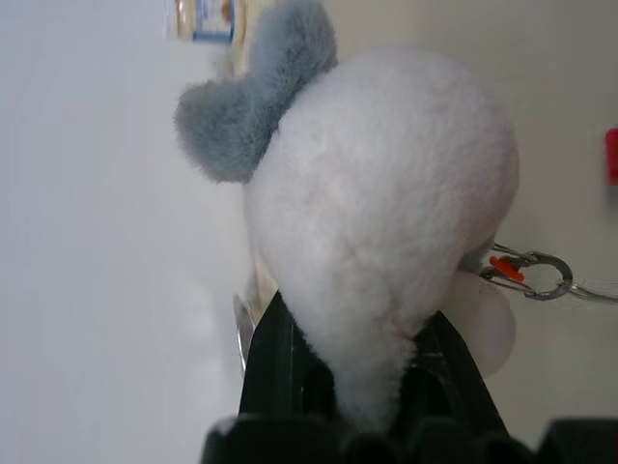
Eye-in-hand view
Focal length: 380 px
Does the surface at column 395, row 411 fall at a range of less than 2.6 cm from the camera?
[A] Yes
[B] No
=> B
